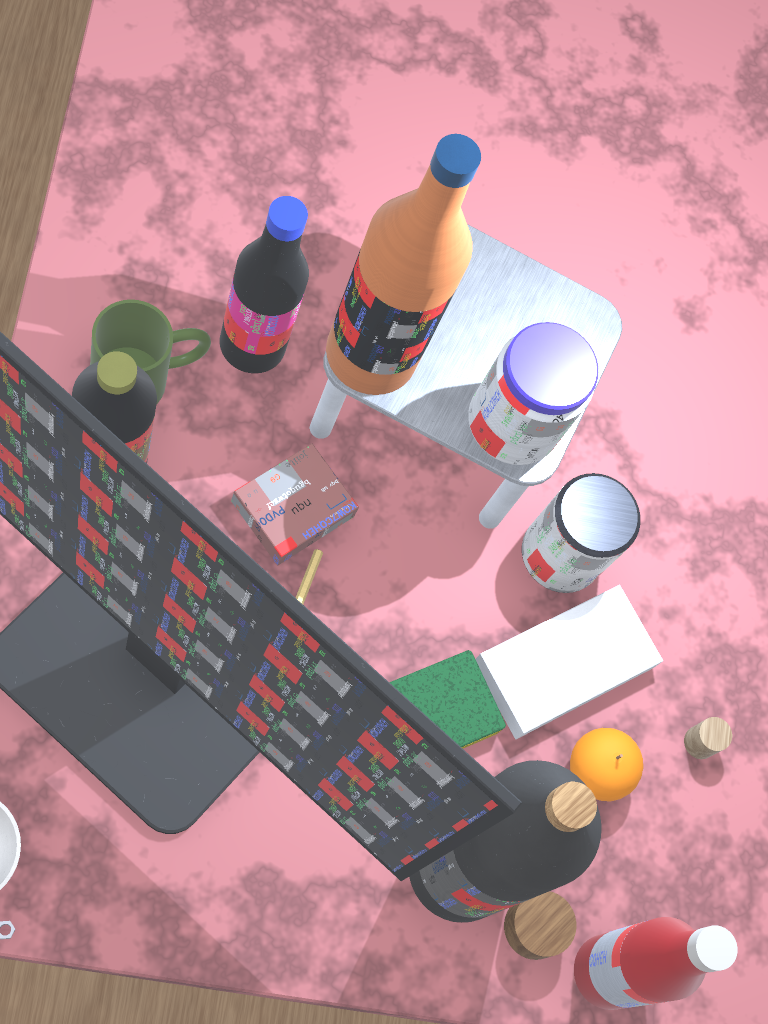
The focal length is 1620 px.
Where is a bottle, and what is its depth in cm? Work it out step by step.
Pixel: (650, 962)
Edges: (648, 920), (662, 1002)
Size in pixels = sqrt((662 - 648)^2 + (1002 - 920)^2) = 83 px
Actual size ≈ 5.9 cm
Distance from the camera = focal length * actual size / size in pixels = 1620 * 5.9 / 83 = 115.2 cm
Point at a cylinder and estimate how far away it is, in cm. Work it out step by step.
Pixel: (540, 926)
Edges: (508, 941), (574, 914)
Size in pixels = sqrt((574 - 508)^2 + (941 - 914)^2) = 71 px
Actual size ≈ 5.7 cm
Distance from the camera = focal length * actual size / size in pixels = 1620 * 5.7 / 71 = 130.1 cm
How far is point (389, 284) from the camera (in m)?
1.14
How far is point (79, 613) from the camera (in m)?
1.33
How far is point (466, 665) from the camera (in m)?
1.36
